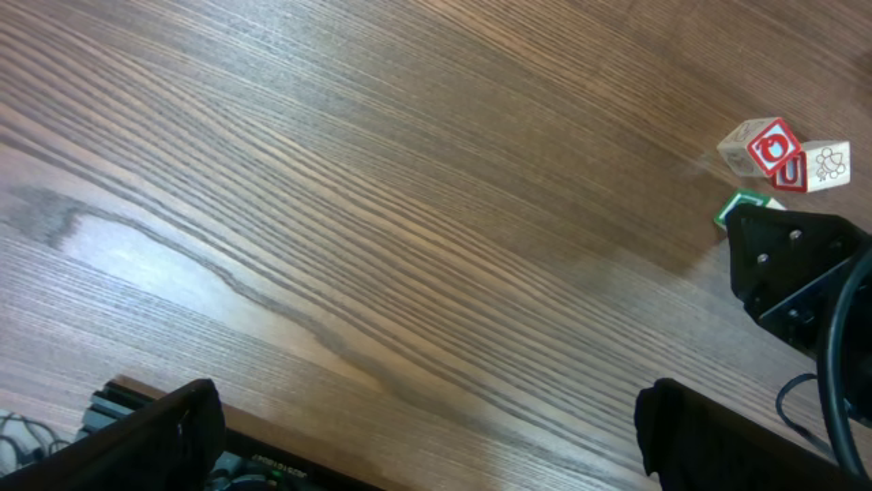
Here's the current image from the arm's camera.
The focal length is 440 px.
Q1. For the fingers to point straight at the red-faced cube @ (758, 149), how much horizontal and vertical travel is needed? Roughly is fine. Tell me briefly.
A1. I'd say 22 cm right and 0 cm up.

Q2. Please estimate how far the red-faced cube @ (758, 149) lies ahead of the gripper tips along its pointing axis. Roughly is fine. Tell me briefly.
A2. I'd say 23 cm.

